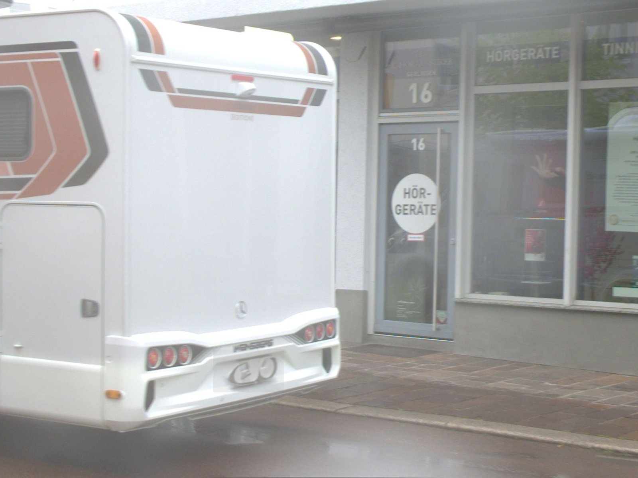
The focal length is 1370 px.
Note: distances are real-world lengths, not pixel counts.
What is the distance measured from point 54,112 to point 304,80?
1.56 metres

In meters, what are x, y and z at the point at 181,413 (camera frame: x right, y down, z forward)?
(-0.74, 0.93, 7.31)

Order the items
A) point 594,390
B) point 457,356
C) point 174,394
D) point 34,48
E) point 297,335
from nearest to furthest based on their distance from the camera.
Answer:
point 174,394
point 34,48
point 297,335
point 594,390
point 457,356

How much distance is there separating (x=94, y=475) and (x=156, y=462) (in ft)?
1.19

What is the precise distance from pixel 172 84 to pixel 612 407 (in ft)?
16.5

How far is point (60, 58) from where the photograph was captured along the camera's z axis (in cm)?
764

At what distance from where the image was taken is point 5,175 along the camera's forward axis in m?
7.94

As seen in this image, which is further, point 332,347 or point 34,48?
point 332,347

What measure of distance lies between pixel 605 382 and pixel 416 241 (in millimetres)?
3349

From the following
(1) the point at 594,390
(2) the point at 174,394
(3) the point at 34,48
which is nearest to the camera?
(2) the point at 174,394

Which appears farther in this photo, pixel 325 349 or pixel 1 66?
pixel 325 349

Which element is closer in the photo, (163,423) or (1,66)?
(163,423)

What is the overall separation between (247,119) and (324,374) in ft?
5.69

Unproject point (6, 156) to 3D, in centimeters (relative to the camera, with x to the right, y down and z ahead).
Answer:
(-184, -48, 804)

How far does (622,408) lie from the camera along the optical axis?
10689mm

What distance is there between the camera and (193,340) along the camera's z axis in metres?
7.46

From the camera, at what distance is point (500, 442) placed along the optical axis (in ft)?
30.9

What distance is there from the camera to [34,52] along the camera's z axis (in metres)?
7.69

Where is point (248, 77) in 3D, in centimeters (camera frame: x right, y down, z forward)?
(-41, -92, 788)

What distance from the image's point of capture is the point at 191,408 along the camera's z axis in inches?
291

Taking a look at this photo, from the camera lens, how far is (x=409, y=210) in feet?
45.5

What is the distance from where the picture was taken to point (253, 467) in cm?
767

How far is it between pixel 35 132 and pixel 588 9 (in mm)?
5890
